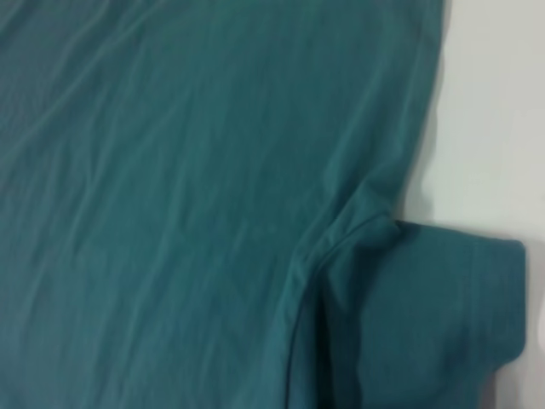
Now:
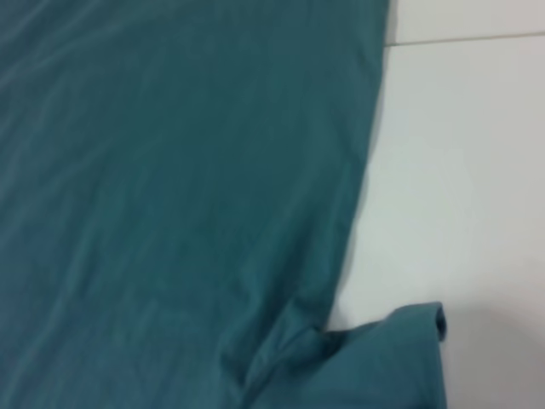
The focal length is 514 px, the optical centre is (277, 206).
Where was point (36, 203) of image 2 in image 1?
[134, 157]
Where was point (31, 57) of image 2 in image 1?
[113, 33]
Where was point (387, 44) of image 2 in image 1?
out of view
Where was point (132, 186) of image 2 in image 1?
[212, 123]
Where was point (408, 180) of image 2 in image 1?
[485, 48]
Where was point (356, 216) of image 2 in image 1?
[432, 99]
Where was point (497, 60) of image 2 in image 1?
out of view
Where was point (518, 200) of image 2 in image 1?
out of view
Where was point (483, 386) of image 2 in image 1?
out of view
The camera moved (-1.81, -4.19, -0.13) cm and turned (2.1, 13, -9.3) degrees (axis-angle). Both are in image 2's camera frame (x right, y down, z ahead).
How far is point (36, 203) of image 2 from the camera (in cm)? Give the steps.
Match in image 1: (134, 157)
Lens distortion: small
Corrected for the turn = (134, 157) rotated by (-2.1, -13, 9.3) degrees = (8, 138)
Parallax in y = 138 − 203 = -65 px
Pixels from centre = 138 − 206 = -68 px
Depth = (focal length × move down − pixels from centre × move ahead) ÷ parallax = (514 × (-4.19) − (-68) × (-0.13)) ÷ (-65) = (-2153.66 − 8.84) ÷ (-65) = -2162.5 ÷ (-65) = 33.3 cm
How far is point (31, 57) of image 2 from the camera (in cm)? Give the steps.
Match in image 1: (113, 33)
Lens distortion: small
Corrected for the turn = (113, 33) rotated by (-2.1, -13, 9.3) degrees = (9, 2)
Parallax in y = 2 − 57 = -55 px
Pixels from centre = 2 − 206 = -204 px
Depth = (focal length × move down − pixels from centre × move ahead) ÷ parallax = (514 × (-4.19) − (-204) × (-0.13)) ÷ (-55) = (-2153.66 − 26.52) ÷ (-55) = -2180.18 ÷ (-55) = 39.6 cm
